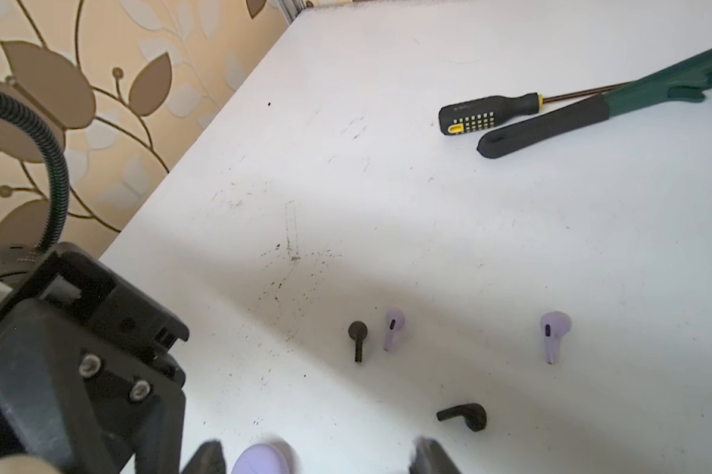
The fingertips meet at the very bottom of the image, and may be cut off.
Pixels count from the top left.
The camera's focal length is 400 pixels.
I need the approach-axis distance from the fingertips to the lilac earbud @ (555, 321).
About 162 mm.
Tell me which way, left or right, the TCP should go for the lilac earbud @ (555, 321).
Right.
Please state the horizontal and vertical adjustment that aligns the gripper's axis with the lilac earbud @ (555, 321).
Right: 169 mm and down: 90 mm.
